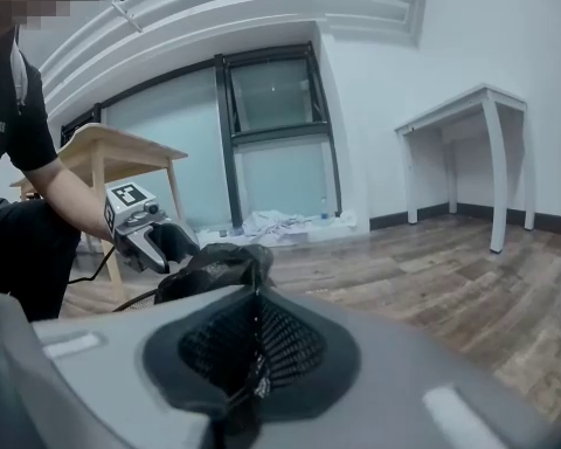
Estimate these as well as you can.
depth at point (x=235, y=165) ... 5.0 ft
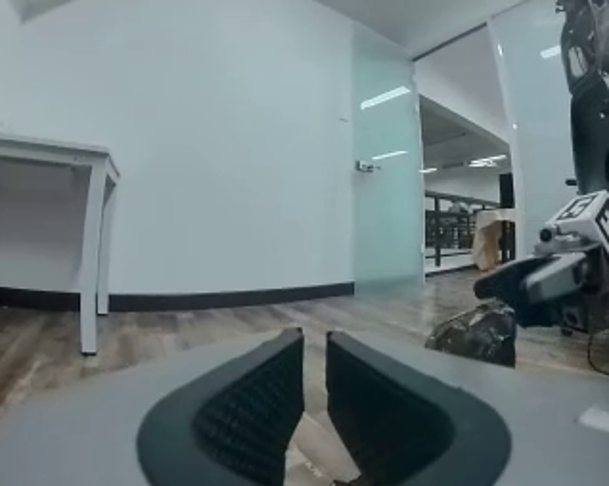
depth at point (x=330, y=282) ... 7.1 ft
